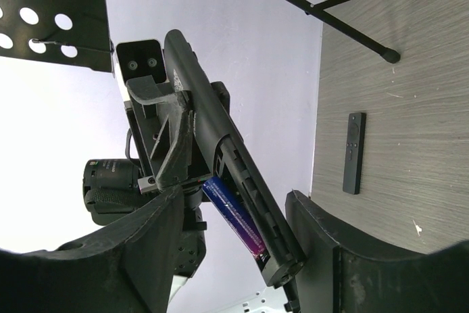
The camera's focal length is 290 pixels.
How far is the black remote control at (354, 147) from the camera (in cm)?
53.6
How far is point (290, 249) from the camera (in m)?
0.11
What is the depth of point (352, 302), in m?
0.07
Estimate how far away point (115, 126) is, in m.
0.68
